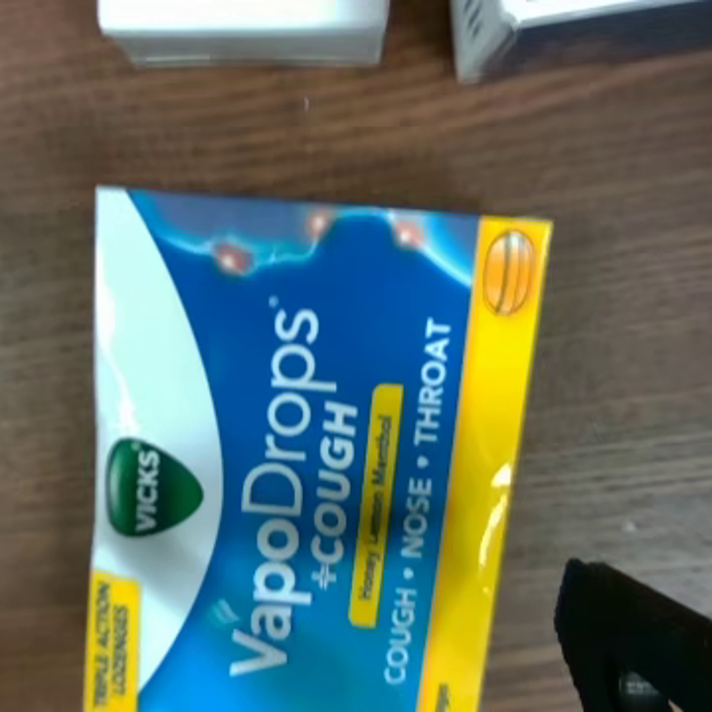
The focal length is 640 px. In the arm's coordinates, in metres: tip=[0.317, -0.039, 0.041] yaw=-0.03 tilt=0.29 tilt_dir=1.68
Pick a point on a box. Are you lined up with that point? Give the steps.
Box: pixel (315, 327)
Spot straight below the gripper: (271, 526)
Offset right in the picture ≈ 0.008 m
Offset up in the picture ≈ 0.037 m
Picture right, in the arm's axes = (cos(yaw), sin(yaw)) = (cos(-0.03), sin(-0.03)) = (1.000, -0.030)
Picture up, in the arm's axes = (-sin(yaw), cos(yaw)) = (0.030, 1.000)
Move = offset right × picture right + offset up × picture up = 0.008 × (1.000, -0.030) + 0.037 × (0.030, 1.000) = (0.009, 0.037) m
New position = tip + move = (0.317, -0.039) + (0.009, 0.037) = (0.326, -0.002) m
Length of the move = √(0.009² + 0.037²) = 0.038 m
Lined up (within 0.02 m)? 0.038 ≥ 0.02, so no
